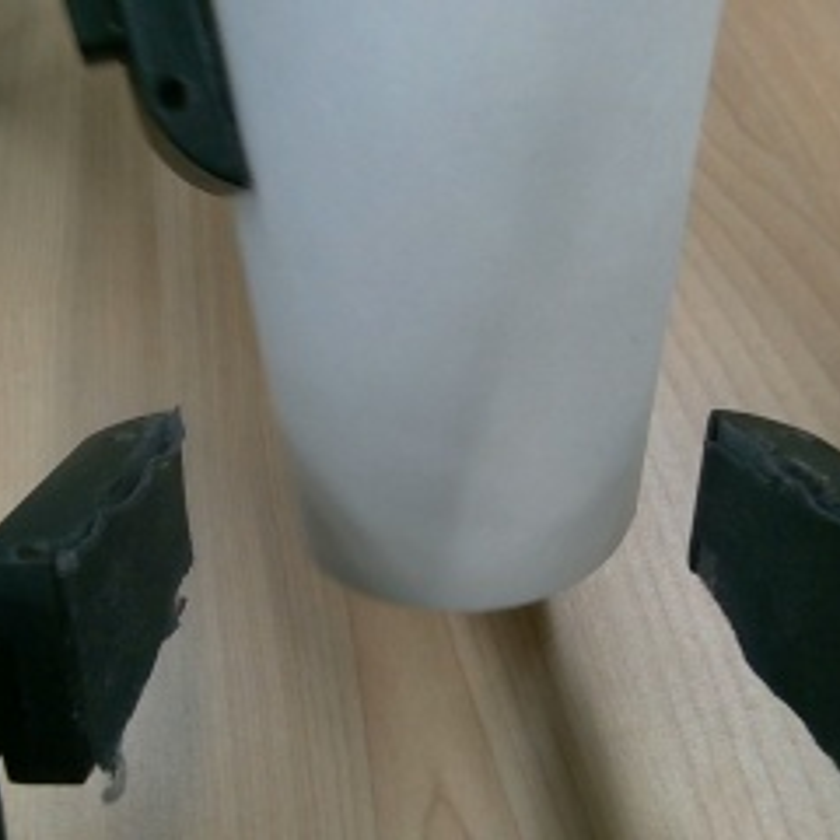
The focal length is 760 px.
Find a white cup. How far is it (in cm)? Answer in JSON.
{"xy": [470, 131], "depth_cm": 8.1}
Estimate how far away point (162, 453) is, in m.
0.09
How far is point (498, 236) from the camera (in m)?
0.09
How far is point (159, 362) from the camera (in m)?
0.20
